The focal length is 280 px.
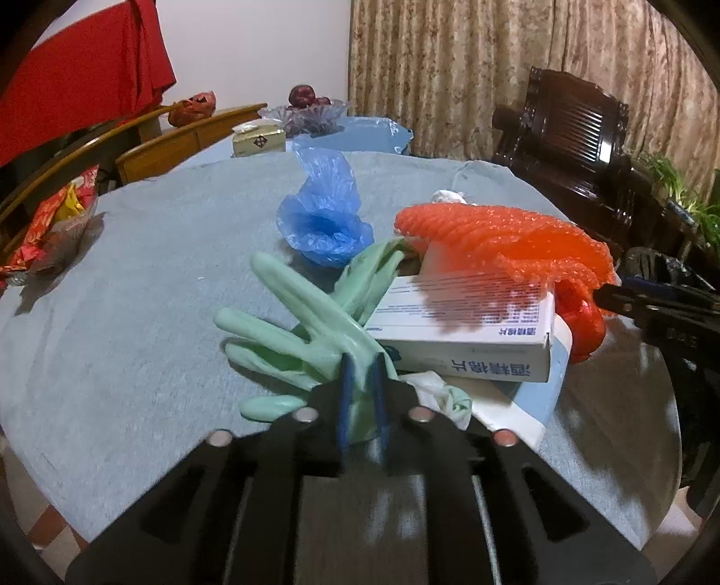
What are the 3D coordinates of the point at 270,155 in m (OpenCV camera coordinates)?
(-0.183, -0.279, 0.482)

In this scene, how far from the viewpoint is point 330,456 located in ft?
0.210

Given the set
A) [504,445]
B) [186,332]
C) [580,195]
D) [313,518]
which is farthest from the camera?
[580,195]

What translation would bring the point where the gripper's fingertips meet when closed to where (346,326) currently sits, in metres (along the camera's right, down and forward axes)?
(-0.007, -0.020, 0.004)

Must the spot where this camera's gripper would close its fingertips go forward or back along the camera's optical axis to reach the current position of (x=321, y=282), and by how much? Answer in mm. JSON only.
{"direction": "forward", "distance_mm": 95}

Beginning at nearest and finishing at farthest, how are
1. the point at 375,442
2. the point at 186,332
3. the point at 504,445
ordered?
the point at 504,445 < the point at 375,442 < the point at 186,332

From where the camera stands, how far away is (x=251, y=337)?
14.9 centimetres

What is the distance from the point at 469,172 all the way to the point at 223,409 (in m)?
0.479

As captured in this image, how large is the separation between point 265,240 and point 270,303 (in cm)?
9.6

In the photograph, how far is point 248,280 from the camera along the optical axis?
0.229 meters

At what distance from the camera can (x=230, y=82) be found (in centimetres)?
119.1

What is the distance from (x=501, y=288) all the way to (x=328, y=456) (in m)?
0.105

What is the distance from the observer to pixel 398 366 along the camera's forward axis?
15.0cm

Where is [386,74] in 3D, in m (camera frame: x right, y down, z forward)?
(0.198, -1.847, 1.761)

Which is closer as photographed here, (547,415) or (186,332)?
(547,415)

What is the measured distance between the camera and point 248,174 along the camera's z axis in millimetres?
420

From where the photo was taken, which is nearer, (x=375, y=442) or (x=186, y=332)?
(x=375, y=442)

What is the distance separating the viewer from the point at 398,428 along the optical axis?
76 millimetres

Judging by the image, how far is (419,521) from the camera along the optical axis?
102 millimetres

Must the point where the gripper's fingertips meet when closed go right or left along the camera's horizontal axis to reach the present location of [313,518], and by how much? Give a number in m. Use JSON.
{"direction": "left", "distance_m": 0.024}

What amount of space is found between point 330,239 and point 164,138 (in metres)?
1.199

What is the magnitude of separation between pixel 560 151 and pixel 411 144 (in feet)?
4.073

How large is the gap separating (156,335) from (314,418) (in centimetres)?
18.8

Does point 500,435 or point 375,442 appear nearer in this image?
point 500,435

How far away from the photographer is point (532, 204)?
338mm

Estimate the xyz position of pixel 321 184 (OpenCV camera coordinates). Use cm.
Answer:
(-3.2, -8.5, 20.0)

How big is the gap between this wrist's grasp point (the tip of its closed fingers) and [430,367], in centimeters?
3.5
